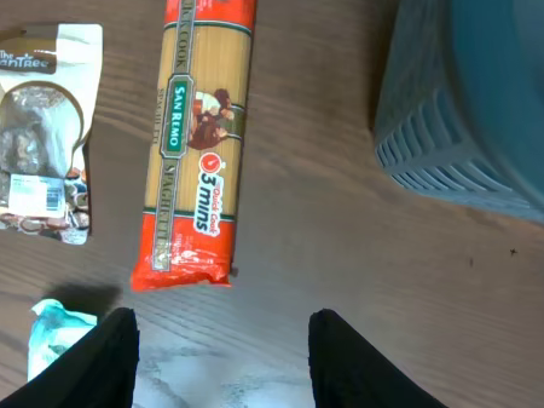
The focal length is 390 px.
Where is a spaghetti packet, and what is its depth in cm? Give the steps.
Location: (189, 216)
Opposite edges: (155, 128), (240, 137)
Apparent size = sqrt((240 - 155)**2 + (137 - 128)**2) = 85 px
Actual size ~ 8.2 cm
Distance from the camera = focal length * actual size / apparent size = 390 * 8.2 / 85 = 37.6 cm
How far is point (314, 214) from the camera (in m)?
0.381
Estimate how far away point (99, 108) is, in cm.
40.9
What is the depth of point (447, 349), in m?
0.361
